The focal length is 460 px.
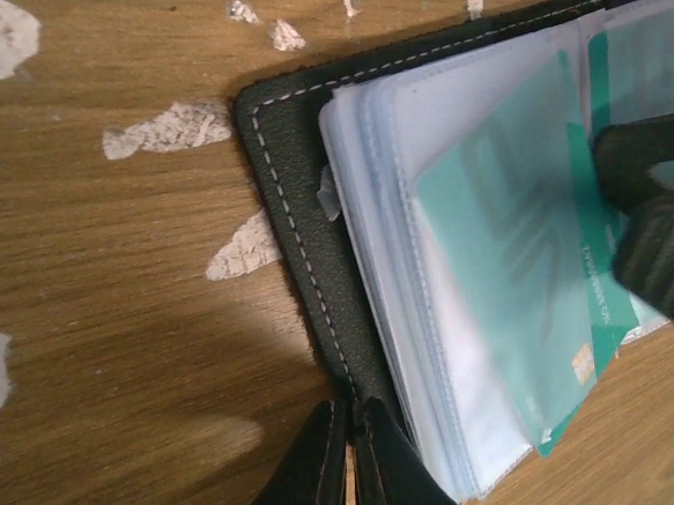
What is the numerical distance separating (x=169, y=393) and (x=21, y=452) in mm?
22

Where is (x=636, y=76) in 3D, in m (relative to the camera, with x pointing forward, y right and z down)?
(0.116, 0.077, -0.045)

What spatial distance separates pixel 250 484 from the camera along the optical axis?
0.09 metres

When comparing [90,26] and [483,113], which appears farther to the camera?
[483,113]

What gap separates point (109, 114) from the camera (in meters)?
0.07

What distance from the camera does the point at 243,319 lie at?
0.08 metres

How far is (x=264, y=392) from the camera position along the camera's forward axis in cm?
8.7

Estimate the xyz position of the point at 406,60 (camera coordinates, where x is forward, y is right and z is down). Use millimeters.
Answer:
(87, 13, -36)

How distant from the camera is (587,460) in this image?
0.15 metres

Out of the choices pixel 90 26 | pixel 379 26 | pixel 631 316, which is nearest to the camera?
pixel 90 26

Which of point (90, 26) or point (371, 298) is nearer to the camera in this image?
point (90, 26)

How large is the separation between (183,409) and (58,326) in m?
0.03

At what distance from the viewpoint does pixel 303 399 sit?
0.09 metres

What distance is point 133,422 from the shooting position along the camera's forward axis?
3.02 inches

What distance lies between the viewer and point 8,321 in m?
0.07

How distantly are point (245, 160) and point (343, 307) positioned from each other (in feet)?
0.11

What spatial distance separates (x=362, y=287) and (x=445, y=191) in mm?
25

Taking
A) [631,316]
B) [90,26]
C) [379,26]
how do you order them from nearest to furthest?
[90,26]
[379,26]
[631,316]

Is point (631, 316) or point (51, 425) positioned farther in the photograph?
point (631, 316)

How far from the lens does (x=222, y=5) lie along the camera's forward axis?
0.238 ft

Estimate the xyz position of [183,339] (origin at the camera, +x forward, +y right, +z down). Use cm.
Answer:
(7.8, -2.7, 1.5)

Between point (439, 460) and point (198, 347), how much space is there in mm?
61
